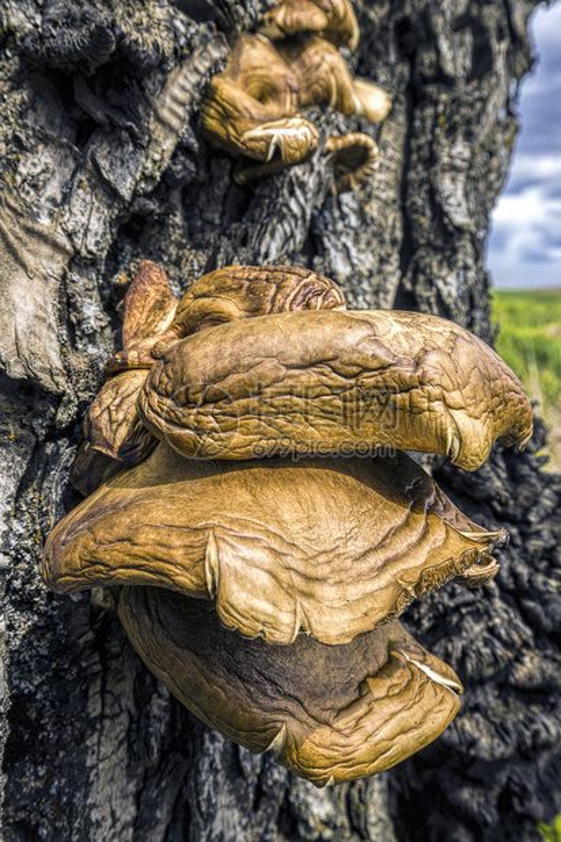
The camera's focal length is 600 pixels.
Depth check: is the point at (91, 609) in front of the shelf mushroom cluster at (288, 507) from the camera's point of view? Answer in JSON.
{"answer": false}
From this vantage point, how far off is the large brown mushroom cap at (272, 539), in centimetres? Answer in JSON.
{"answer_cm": 15.5}
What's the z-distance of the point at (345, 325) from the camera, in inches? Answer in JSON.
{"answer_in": 6.1}
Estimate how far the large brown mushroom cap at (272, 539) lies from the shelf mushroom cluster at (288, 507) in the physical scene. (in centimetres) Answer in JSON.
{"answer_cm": 1.2}
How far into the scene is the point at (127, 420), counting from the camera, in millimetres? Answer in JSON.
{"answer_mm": 189}
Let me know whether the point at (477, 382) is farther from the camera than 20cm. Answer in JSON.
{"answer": false}
